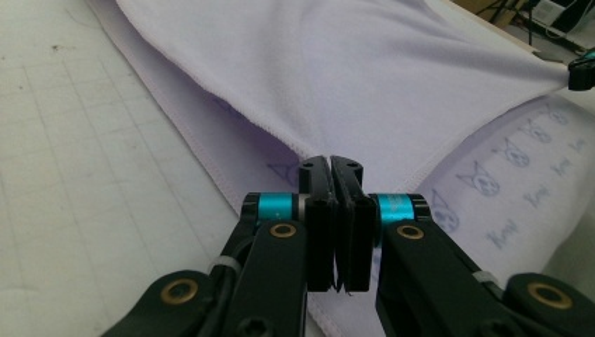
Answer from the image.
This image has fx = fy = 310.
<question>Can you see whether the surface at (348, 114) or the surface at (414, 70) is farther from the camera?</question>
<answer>surface at (414, 70)</answer>
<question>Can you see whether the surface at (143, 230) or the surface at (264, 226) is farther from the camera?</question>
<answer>surface at (143, 230)</answer>
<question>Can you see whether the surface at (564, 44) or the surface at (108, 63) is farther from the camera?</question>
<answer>surface at (564, 44)</answer>
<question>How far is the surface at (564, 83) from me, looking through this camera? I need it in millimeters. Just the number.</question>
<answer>302</answer>
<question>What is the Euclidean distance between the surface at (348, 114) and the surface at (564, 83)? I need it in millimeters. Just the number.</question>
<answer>253</answer>
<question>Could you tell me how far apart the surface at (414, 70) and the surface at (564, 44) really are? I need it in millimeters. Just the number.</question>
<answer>3271</answer>
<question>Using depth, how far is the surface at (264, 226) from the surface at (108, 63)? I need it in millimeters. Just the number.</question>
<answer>190</answer>
